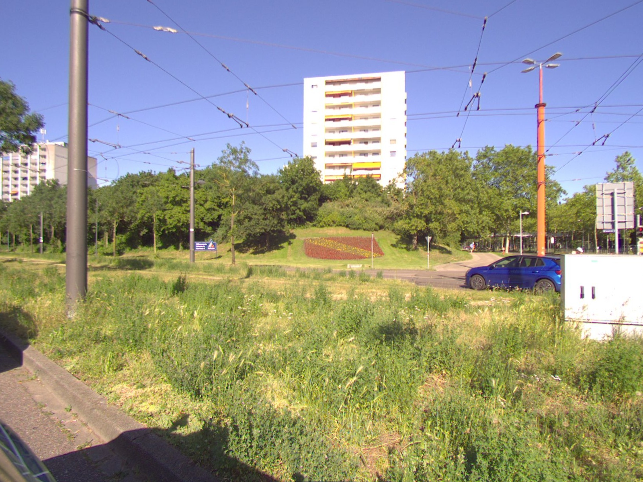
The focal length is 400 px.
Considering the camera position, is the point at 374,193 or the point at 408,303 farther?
the point at 374,193

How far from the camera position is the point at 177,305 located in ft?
32.0

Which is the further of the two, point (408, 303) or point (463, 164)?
point (463, 164)

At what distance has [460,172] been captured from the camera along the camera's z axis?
237 feet

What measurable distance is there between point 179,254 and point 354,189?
27.9 meters

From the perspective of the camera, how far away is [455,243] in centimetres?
6444

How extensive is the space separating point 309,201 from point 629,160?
140 ft

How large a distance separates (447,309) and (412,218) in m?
39.4

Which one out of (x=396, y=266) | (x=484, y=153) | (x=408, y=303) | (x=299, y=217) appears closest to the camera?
(x=408, y=303)

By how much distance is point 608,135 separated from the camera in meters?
13.6

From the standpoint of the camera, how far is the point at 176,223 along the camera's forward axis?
51063 mm

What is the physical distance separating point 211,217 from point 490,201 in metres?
47.5

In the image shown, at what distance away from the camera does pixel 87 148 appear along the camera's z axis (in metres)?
7.27

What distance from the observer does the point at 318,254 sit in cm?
4518

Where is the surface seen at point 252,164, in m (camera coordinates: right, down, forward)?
(-4.22, -4.55, 24.52)

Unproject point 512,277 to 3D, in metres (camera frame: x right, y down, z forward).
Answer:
(7.14, 1.34, 14.89)

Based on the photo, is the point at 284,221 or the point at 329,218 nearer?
the point at 284,221

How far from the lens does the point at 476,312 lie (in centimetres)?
919

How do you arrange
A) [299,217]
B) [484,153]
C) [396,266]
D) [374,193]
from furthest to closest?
[484,153], [374,193], [299,217], [396,266]

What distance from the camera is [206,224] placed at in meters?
60.6

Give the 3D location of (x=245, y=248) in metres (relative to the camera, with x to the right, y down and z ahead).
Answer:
(-9.55, 0.93, 50.42)

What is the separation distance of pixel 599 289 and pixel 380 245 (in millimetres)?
42603

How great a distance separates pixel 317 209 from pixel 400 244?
1498 centimetres
